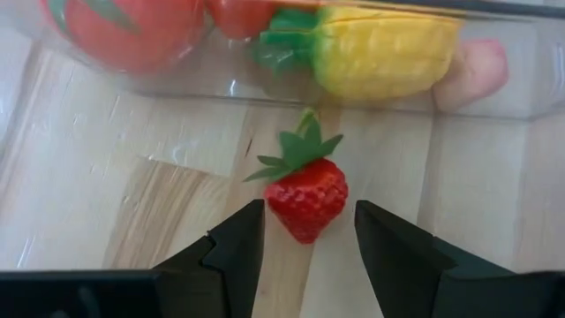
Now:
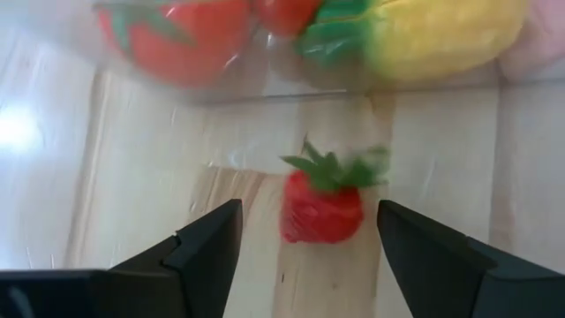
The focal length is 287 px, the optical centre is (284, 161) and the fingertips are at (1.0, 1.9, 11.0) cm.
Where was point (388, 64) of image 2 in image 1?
[332, 79]
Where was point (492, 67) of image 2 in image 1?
[429, 97]
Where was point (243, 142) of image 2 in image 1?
[187, 139]
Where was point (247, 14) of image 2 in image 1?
[204, 10]
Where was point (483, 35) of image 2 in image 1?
[416, 65]
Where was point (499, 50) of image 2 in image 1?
[432, 82]
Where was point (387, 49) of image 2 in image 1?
[331, 64]
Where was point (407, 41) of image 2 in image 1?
[349, 60]
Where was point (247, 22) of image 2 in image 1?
[204, 18]
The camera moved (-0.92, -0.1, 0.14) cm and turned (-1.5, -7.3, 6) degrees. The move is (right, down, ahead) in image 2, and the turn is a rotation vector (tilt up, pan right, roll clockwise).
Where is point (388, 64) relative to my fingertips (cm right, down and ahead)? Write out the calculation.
Same point in image 1: (332, 79)
Lens distortion: small
Without the rotation = (332, 79) rotated by (1.5, 7.3, -6) degrees = (361, 62)
Parallax in x = 361 - 388 = -27 px
Pixels from centre = 361 - 284 = 77 px
Depth = (focal length × move right - pixels from centre × move ahead) / parallax = (287 × (-0.92) - 77 × 0.14) / (-27) = (-264.04 - 10.78) / (-27) = -274.82 / (-27) = 10.2 cm
Right of the camera = (x - centre x) × depth / focal length = (388 - 284) × 10.2 / 287 = 3.7 cm
Down from the camera = (y - centre y) × depth / focal length = (64 - 161) × 10.2 / 287 = -3.4 cm
From the fingertips = (right, down, depth) - fingertips = (3.7, -3.4, 10.2) - (1.0, 1.9, 11.0) = (2.7, -5.3, -0.8) cm
Would closing now pinch that exact spot? no
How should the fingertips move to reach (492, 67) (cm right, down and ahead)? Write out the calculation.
Same point in image 1: (429, 97)
Lens distortion: small, but there's too little parallax to triangulate reliably
Estimated depth ≈ 12.7 cm
Right of the camera = (x - centre x) × depth / focal length = (492 - 284) × 12.7 / 287 = 9.2 cm
Down from the camera = (y - centre y) × depth / focal length = (67 - 161) × 12.7 / 287 = -4.2 cm
From the fingertips = (right, down, depth) - fingertips = (9.2, -4.2, 12.7) - (1.0, 1.9, 11.0) = (8.2, -6.1, 1.7) cm
Would closing now pinch that exact spot? no
